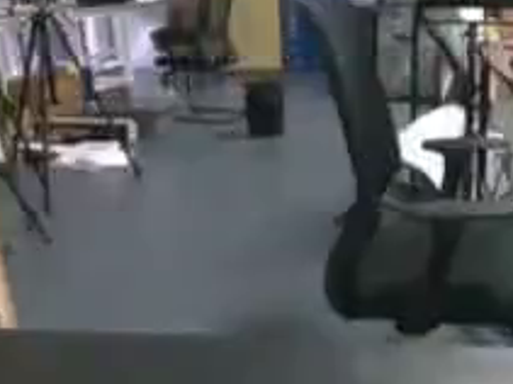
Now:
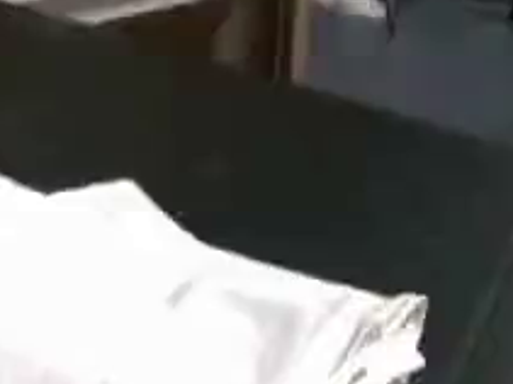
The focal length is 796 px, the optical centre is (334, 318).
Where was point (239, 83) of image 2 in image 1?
out of view
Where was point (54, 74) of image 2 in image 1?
out of view
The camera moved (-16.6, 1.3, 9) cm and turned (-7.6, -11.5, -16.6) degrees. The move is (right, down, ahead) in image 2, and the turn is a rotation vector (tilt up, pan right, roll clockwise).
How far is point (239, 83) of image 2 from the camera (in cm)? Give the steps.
Same point in image 1: out of view, so can't triangulate
Depth by eye ~ 58.0 cm
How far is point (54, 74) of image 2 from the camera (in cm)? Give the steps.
Same point in image 1: out of view, so can't triangulate
Depth by eye ~ 54.0 cm
